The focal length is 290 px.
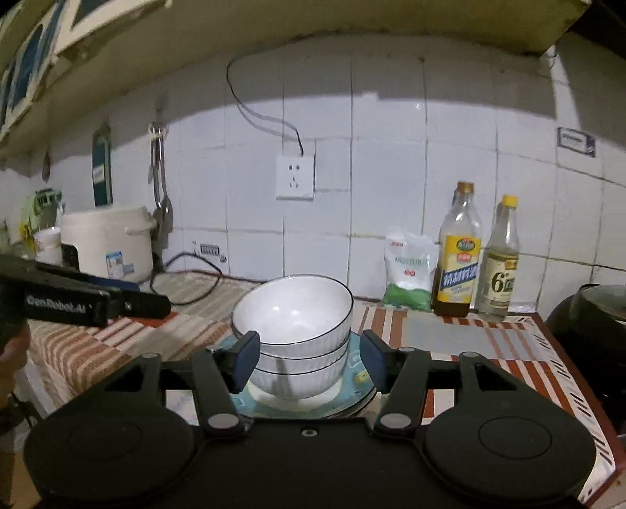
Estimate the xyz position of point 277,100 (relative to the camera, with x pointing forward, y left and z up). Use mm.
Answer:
(560, 69, 377)

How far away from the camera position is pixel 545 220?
456 millimetres

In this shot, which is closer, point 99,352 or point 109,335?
point 99,352

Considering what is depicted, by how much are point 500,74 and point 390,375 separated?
64.7cm

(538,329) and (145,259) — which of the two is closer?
(538,329)

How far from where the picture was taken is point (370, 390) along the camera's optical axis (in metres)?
0.267

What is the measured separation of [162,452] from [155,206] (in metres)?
0.840

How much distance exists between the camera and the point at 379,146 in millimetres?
531

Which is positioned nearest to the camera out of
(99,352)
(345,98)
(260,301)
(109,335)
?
(260,301)

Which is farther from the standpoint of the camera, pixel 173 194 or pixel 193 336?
pixel 173 194

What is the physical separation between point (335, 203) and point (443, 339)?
13.51 inches

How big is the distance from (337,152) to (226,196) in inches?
11.22

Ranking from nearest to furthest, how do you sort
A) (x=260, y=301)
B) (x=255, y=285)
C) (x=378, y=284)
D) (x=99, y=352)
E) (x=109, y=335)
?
(x=260, y=301) → (x=99, y=352) → (x=109, y=335) → (x=378, y=284) → (x=255, y=285)

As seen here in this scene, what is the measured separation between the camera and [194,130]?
0.641 m

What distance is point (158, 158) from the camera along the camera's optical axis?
687 mm

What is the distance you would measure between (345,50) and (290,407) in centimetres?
64.6

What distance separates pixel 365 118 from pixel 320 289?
0.400 m

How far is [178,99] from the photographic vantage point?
2.055ft

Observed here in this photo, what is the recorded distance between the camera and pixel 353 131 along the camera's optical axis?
0.538 m

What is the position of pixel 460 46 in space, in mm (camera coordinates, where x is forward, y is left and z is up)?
(403, -314, 466)

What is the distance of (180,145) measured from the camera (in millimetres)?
665

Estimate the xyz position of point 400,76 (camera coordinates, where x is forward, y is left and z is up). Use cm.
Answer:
(47.0, -18.5, 39.4)

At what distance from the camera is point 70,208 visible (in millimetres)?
909
